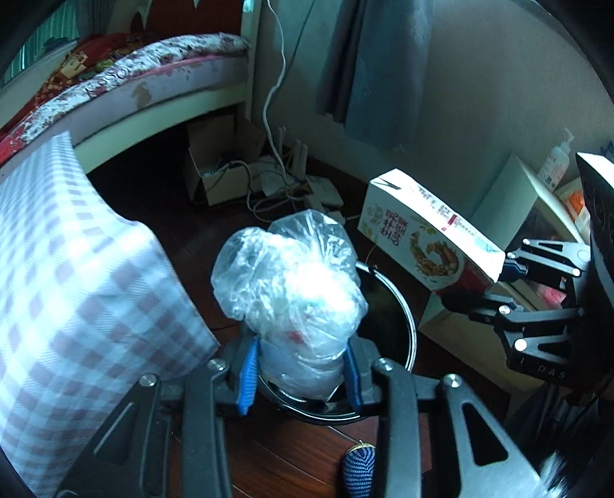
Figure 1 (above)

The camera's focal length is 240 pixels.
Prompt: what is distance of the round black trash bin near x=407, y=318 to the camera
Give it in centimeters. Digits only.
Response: 30.7

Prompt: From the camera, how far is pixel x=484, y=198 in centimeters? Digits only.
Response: 53.9

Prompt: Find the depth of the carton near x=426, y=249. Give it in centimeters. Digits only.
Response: 14.0

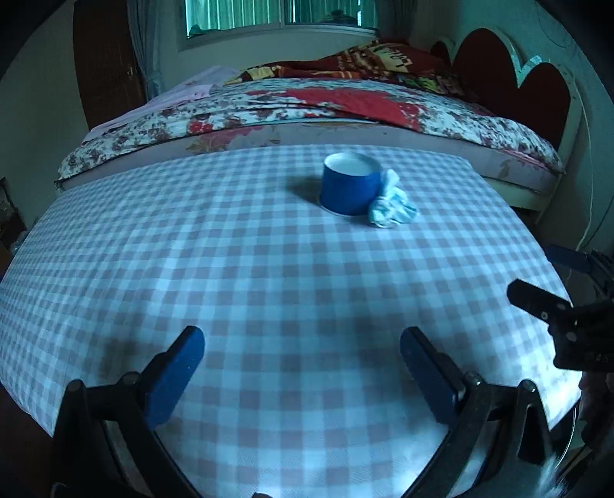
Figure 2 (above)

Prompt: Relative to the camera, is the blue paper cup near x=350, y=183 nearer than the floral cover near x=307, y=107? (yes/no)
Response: Yes

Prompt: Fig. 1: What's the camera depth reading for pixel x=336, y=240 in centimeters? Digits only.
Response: 11.1

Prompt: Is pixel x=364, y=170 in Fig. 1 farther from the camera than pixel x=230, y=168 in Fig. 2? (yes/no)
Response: Yes

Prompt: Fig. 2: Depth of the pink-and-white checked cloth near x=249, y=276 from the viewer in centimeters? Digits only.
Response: 21.3

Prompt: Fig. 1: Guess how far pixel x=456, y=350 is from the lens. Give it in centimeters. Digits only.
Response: 49.7

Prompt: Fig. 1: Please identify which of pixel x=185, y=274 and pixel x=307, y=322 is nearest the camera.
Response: pixel x=307, y=322

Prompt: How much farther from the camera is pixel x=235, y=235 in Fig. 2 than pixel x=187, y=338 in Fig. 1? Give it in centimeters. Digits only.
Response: 6.3

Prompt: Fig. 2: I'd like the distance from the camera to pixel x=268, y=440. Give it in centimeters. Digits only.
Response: 12.0

